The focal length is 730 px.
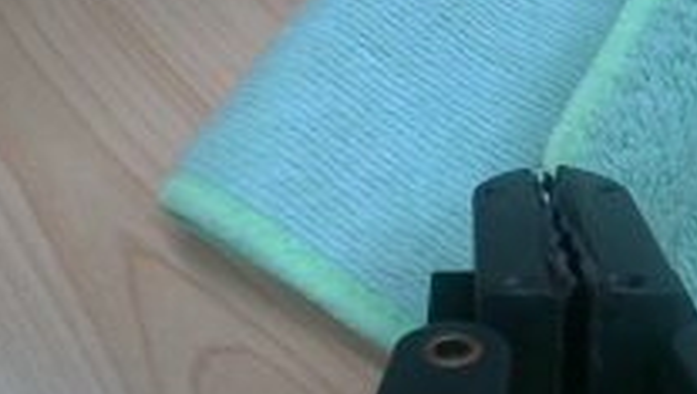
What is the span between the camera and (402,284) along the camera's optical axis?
13.7cm

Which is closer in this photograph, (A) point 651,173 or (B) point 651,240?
(B) point 651,240

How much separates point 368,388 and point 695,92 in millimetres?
82

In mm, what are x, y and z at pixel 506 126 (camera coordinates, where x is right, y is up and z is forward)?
(33, 15, 150)

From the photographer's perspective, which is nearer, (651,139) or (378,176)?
(651,139)

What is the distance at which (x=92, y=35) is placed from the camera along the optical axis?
0.189 m

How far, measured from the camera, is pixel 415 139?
0.152 metres

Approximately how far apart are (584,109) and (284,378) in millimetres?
75

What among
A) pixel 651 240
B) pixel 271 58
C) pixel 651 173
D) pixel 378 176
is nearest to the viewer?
pixel 651 240

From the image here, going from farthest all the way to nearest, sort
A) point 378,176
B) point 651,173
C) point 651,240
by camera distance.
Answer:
point 378,176
point 651,173
point 651,240

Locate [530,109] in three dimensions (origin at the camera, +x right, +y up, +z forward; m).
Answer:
(0.039, 0.019, 0.153)

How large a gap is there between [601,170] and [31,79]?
0.135m

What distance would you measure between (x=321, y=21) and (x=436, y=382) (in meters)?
0.117

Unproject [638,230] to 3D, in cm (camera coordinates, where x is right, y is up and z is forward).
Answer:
(3.5, -0.4, 8.4)

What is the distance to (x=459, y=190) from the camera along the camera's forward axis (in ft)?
0.462

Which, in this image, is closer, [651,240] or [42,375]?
[651,240]

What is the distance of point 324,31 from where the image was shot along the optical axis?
0.546 ft

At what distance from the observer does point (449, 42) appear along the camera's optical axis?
0.530 ft

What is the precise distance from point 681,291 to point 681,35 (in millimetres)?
78

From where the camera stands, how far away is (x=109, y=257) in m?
0.161

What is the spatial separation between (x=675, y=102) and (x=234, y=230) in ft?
0.290

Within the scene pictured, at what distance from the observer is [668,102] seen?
12.6 centimetres

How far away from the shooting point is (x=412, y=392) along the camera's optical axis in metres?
0.065
